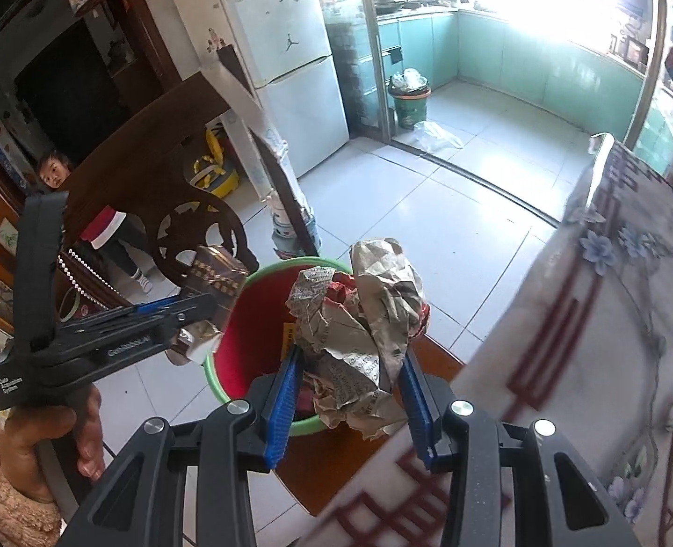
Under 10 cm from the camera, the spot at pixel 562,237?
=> no
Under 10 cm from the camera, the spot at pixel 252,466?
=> yes
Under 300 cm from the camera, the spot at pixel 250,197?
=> yes
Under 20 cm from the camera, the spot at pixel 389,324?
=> yes
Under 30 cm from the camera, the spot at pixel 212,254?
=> yes
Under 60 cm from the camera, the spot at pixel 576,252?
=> yes
